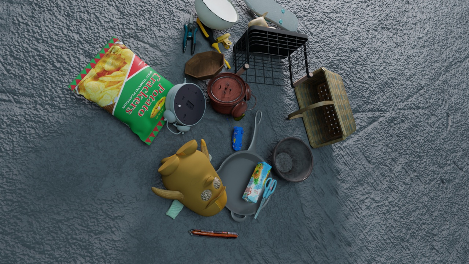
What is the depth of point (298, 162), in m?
1.051
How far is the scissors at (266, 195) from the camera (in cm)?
101.9
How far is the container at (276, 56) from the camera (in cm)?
108.7
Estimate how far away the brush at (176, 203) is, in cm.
97.5
